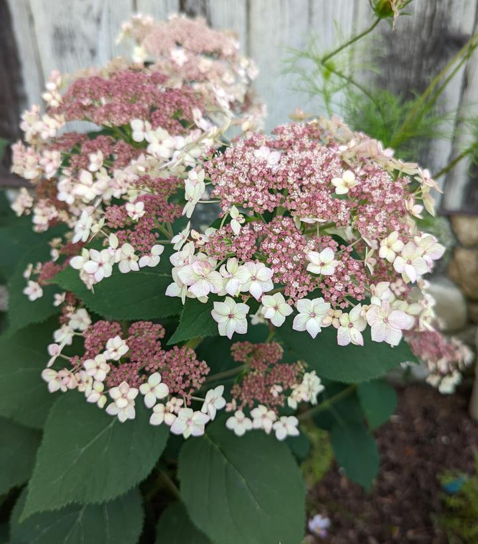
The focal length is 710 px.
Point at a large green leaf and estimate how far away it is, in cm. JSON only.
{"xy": [91, 455], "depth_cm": 36.9}
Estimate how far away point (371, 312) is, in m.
0.31
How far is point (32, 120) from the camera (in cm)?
40.8
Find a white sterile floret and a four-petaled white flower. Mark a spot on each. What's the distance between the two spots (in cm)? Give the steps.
White sterile floret: pixel (213, 401), depth ≈ 35.3 cm
Four-petaled white flower: pixel (388, 323), depth ≈ 31.3 cm
Difference across the image ≈ 8.9 cm
Depth difference = 35.3 - 31.3 = 4.0 cm
Straight-line distance = √(difference across the image² + depth difference²) = √(8.9² + 4.0²) = 9.8 cm
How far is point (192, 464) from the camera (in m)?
0.40
